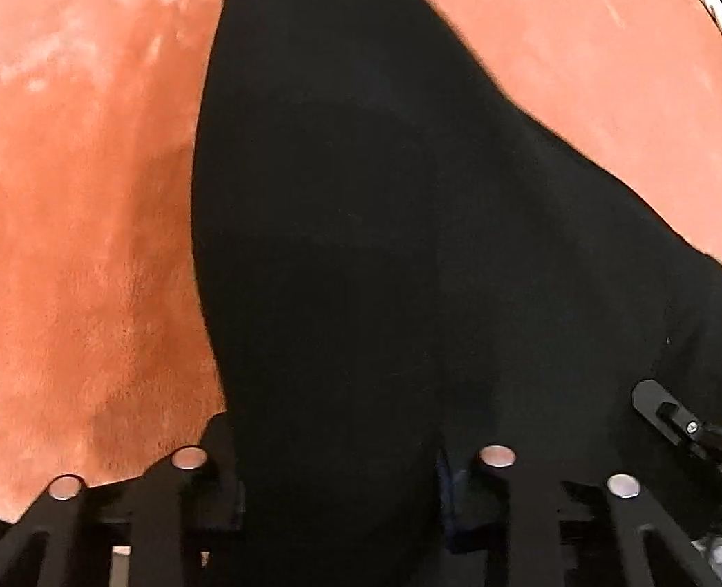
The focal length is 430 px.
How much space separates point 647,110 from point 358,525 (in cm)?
36.3

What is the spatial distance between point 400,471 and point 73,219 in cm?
10.7

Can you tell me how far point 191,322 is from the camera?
11.1 centimetres

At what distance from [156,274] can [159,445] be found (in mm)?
48

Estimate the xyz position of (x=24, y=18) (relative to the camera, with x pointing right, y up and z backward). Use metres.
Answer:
(-0.116, 0.093, -0.088)

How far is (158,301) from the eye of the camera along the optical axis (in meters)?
0.11

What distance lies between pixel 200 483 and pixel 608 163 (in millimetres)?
263

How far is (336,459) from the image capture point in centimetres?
8.7

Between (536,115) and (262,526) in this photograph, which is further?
(536,115)

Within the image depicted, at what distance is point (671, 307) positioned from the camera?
207 mm

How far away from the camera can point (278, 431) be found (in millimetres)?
88

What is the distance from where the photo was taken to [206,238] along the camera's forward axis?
10.1cm

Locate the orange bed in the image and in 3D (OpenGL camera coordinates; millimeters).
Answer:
(0, 151), at (-105, 40, -85)

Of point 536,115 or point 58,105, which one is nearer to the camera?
point 58,105

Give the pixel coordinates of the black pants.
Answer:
(380, 220)

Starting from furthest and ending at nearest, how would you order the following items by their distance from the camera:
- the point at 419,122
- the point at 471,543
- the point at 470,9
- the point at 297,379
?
the point at 470,9, the point at 419,122, the point at 297,379, the point at 471,543

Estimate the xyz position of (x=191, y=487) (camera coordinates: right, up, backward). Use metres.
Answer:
(-0.033, -0.038, -0.072)

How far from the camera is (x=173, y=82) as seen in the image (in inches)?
4.46

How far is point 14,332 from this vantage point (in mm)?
86
